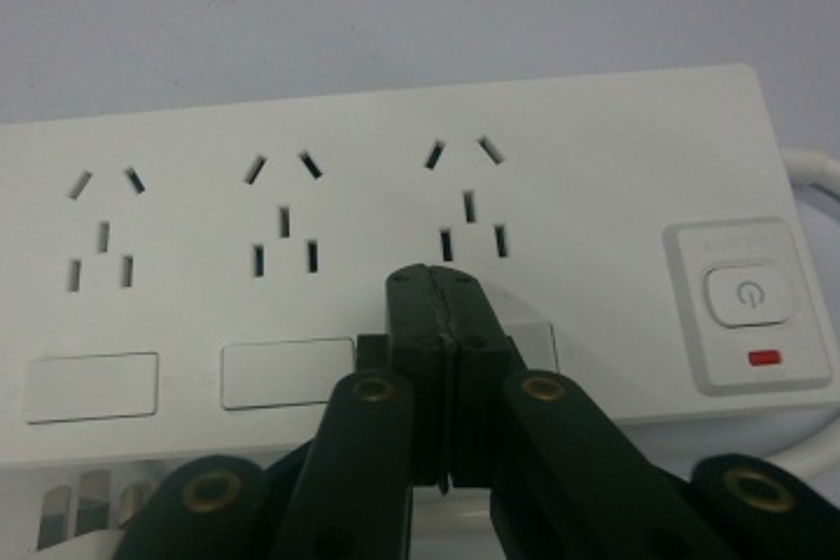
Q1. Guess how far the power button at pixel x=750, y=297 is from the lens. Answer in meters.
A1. Approx. 0.110 meters

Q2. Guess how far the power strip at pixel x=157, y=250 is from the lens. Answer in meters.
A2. Approx. 0.121 meters

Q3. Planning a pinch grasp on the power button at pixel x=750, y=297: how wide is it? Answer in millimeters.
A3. Approx. 18 millimeters

